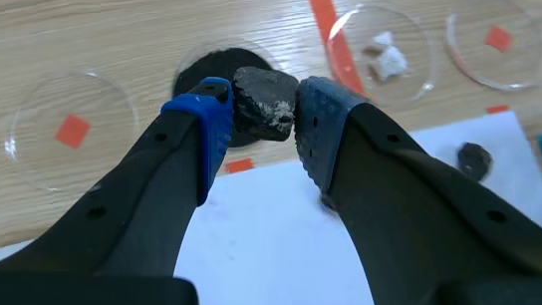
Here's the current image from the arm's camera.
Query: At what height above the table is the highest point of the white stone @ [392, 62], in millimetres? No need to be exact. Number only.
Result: 15
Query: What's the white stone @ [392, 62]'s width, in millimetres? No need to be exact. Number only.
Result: 26
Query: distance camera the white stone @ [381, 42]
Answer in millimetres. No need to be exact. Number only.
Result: 318
